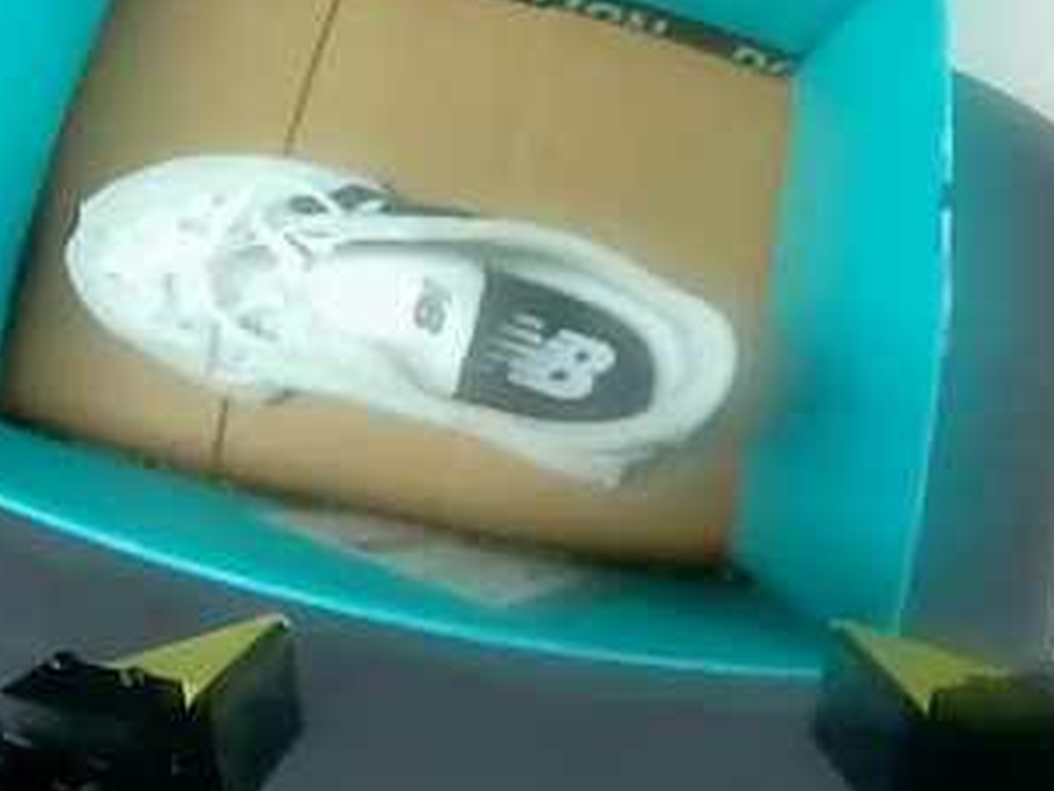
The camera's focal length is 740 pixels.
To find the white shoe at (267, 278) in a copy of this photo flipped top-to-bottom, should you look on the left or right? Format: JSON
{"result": "left"}
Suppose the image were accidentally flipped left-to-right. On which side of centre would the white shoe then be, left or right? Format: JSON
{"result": "right"}
